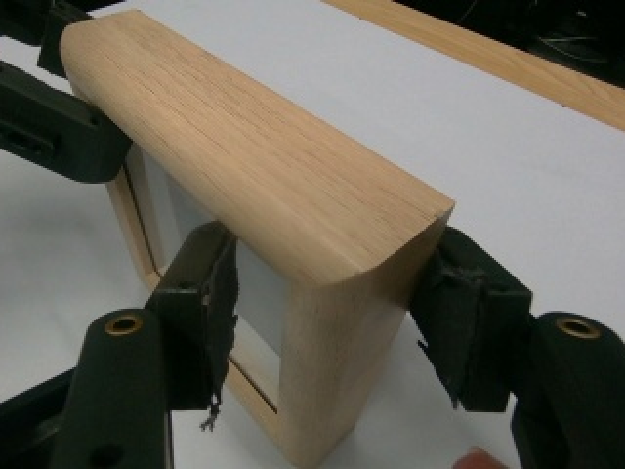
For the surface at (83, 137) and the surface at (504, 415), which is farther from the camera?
surface at (504, 415)
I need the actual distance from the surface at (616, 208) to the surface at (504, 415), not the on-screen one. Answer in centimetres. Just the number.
14.9
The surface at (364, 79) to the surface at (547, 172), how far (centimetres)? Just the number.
14.9
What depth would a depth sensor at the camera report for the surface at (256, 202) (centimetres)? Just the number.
7.4
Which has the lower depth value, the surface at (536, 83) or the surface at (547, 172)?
surface at (547, 172)
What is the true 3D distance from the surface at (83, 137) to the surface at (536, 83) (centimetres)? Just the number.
37.9
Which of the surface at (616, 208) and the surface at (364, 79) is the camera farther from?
surface at (364, 79)
